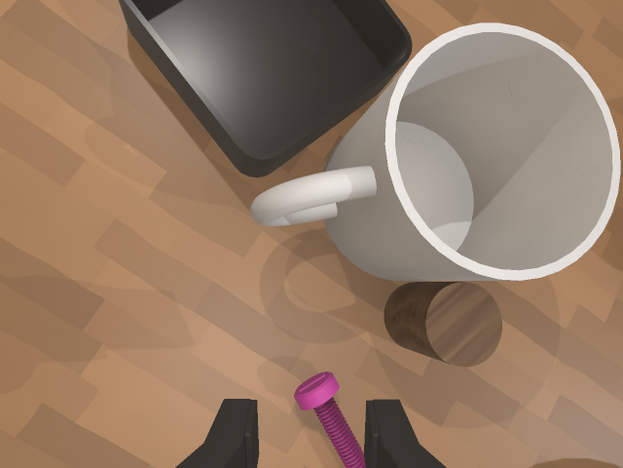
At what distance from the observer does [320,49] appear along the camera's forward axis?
0.709ft

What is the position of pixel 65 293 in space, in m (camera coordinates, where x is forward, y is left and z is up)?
(0.186, 0.100, -0.024)

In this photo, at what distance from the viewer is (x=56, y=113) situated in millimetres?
192

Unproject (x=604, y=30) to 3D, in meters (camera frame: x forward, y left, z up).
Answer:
(0.255, -0.165, 0.114)

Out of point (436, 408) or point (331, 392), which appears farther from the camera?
point (436, 408)

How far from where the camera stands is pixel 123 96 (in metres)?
0.198

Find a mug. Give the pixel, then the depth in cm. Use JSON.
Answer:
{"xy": [467, 165], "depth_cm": 22.2}

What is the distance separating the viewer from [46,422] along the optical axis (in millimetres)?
179

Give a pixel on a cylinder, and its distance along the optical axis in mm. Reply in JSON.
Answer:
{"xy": [445, 321], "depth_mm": 171}

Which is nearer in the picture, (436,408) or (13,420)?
(13,420)

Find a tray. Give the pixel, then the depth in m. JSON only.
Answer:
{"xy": [271, 66], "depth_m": 0.210}

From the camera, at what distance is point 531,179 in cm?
18.2

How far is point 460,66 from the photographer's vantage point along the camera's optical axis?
0.164 meters

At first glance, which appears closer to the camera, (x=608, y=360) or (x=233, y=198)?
(x=233, y=198)

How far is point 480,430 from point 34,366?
198 millimetres

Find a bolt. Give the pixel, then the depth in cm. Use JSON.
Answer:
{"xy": [330, 416], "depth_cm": 18.9}

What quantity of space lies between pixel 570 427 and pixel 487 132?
0.152 meters

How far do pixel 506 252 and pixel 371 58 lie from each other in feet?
0.370

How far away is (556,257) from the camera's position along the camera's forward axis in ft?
0.460

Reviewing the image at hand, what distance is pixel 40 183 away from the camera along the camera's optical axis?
18.8 centimetres

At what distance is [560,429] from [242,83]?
22.6 centimetres
